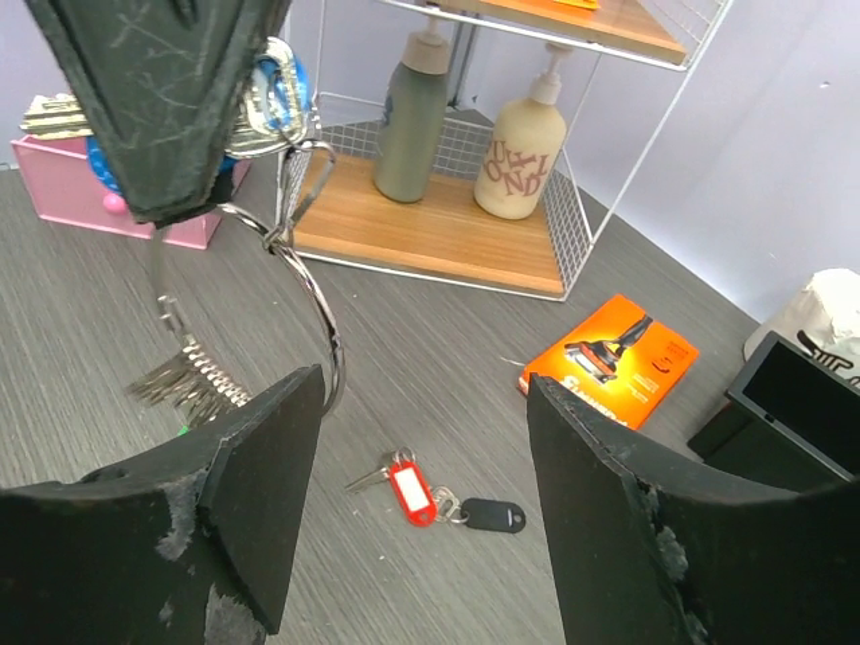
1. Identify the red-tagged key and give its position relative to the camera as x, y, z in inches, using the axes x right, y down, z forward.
(-0.5, 4.7, 14.3)
